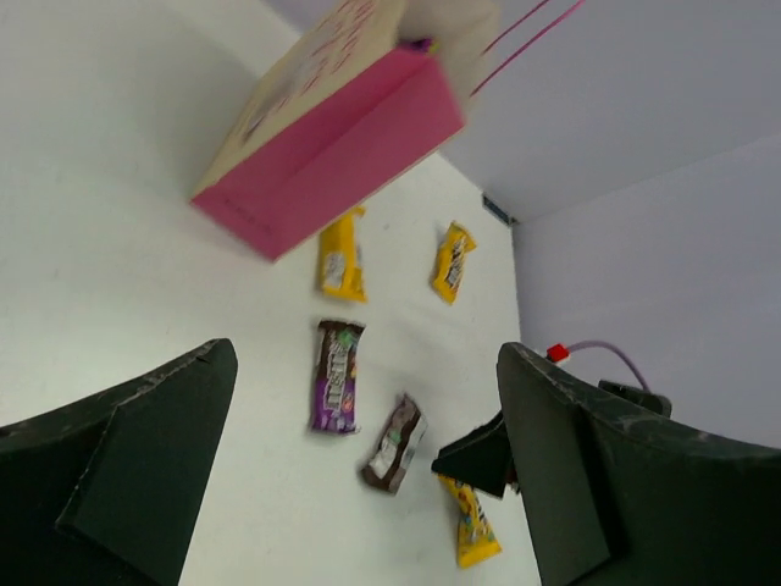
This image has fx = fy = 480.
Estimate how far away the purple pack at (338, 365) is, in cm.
52.3
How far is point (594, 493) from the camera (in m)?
0.081
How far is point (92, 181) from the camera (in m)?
0.399
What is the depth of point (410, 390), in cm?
64.1
